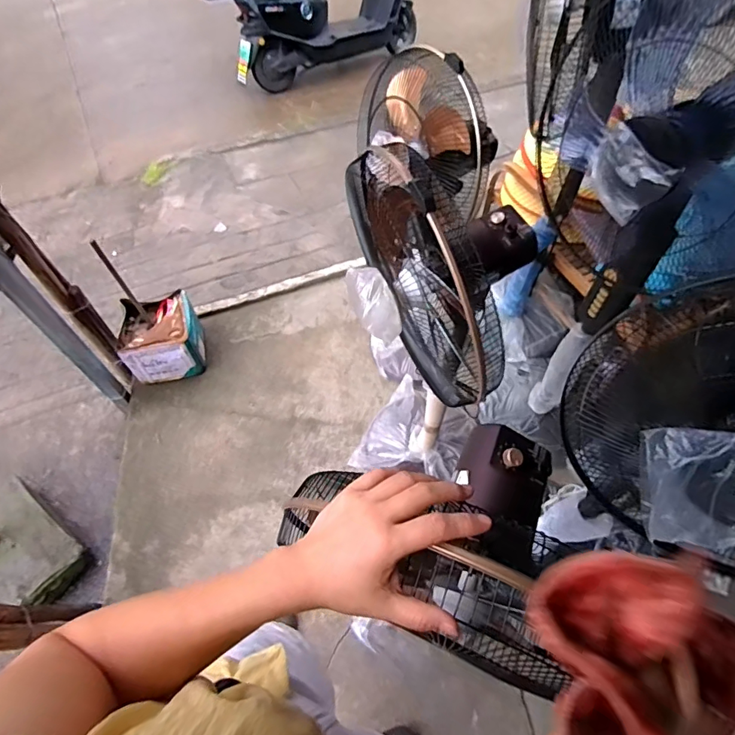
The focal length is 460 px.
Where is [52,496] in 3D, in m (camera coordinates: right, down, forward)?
(-1.173, 0.483, 1.659)

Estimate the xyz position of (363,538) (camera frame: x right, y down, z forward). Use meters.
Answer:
(-0.003, 0.124, 0.329)

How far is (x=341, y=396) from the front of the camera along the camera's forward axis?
5.356 feet

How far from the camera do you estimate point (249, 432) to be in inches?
60.58

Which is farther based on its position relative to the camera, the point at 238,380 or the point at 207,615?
the point at 238,380

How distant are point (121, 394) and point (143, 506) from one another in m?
0.427

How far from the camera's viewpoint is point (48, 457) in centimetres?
178.5

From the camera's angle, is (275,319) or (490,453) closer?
(490,453)

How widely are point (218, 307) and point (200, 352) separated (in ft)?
0.724

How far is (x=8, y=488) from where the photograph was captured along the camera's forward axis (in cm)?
158.7

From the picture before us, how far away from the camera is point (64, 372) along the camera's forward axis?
81.83 inches

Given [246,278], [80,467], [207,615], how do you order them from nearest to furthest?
[207,615]
[80,467]
[246,278]

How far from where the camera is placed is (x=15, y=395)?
2030 mm

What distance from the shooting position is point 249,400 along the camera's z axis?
1.604 meters

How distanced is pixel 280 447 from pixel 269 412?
13.5 centimetres

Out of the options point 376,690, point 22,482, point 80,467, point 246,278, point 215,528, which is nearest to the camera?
point 376,690

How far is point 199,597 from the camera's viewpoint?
0.343 metres

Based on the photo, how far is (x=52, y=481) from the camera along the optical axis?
5.555 feet

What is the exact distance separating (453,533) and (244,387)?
1.400 meters

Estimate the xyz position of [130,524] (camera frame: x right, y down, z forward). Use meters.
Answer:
(-0.714, 0.475, 1.346)

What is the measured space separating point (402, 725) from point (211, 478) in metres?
0.851

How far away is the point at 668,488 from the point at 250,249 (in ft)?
8.383

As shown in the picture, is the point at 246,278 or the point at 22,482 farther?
the point at 246,278
